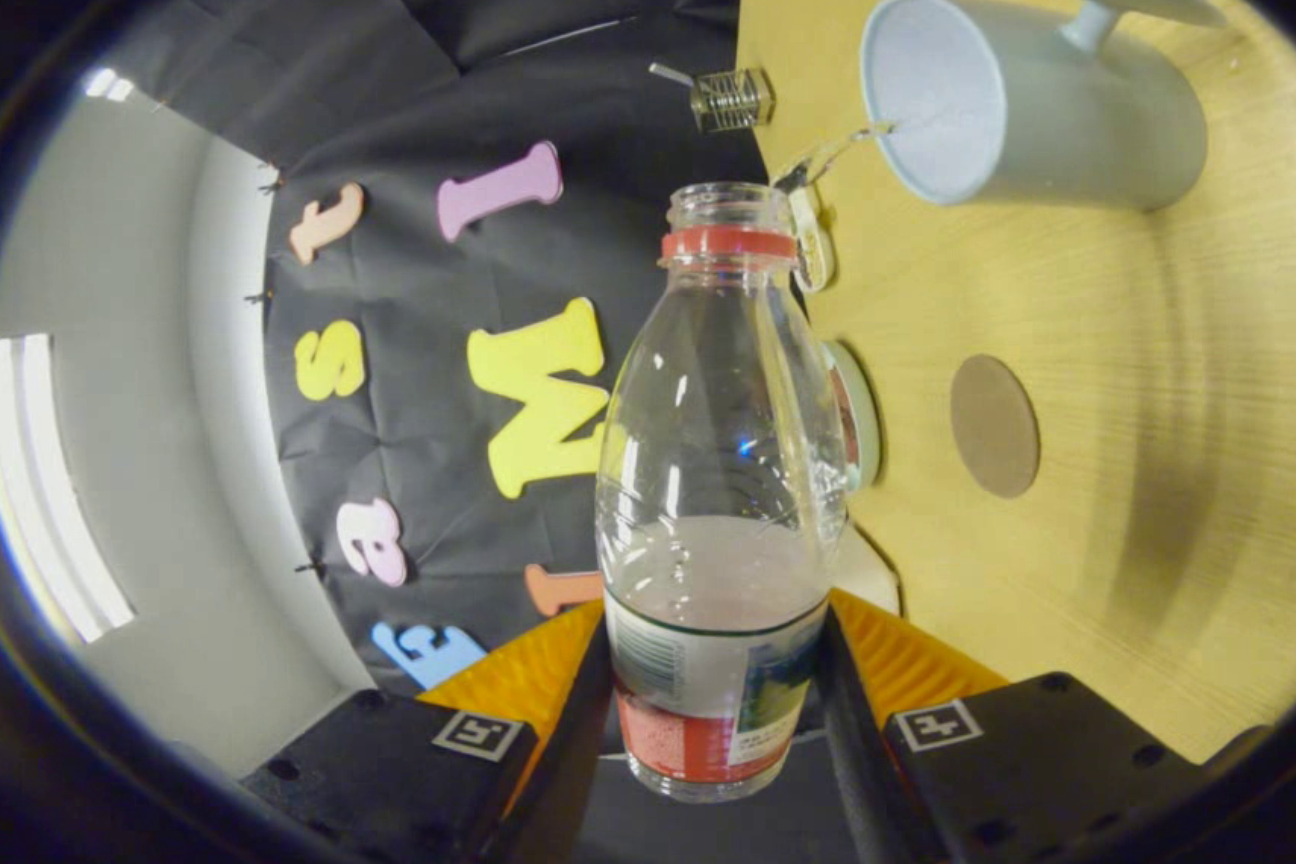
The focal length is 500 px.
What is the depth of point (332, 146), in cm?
90.4
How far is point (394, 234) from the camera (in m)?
0.928
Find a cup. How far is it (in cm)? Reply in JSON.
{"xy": [1042, 93], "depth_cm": 8.1}
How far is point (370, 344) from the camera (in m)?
0.954
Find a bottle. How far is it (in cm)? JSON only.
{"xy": [716, 487], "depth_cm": 9.8}
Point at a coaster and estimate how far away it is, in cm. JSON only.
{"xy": [993, 423], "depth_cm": 34.4}
